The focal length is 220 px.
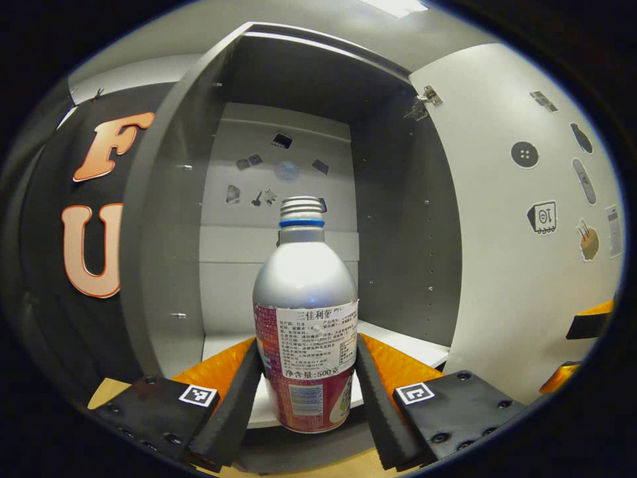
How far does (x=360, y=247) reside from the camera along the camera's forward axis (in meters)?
0.498

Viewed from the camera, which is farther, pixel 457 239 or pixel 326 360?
pixel 457 239

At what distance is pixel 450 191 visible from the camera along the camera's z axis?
27.7cm

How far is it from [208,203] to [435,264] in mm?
431

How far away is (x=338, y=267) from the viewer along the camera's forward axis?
0.377ft

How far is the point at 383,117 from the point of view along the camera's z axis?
0.410 meters

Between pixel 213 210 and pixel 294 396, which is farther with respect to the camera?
pixel 213 210

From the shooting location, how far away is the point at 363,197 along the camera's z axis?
1.622 feet

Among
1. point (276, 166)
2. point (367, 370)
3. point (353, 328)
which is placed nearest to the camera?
point (367, 370)

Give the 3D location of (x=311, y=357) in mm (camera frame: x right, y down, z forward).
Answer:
(-3, 69, 94)

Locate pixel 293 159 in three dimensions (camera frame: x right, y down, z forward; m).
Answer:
(-0.057, -0.215, 0.469)

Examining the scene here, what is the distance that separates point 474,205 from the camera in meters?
0.235

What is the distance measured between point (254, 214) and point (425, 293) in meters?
0.361

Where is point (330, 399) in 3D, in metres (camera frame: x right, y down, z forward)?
(0.010, 0.114, 0.096)

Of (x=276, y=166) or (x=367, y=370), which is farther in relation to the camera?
(x=276, y=166)

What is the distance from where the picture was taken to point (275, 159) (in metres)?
0.448

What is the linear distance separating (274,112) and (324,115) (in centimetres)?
14.5

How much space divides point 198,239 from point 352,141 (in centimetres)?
48.9

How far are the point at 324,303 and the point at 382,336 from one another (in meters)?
0.342

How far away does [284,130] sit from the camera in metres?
0.470

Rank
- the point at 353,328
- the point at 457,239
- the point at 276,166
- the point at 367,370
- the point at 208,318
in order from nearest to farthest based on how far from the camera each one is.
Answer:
the point at 367,370 < the point at 353,328 < the point at 457,239 < the point at 208,318 < the point at 276,166

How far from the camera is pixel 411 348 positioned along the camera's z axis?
0.287 metres

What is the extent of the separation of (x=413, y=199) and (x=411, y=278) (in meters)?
0.162
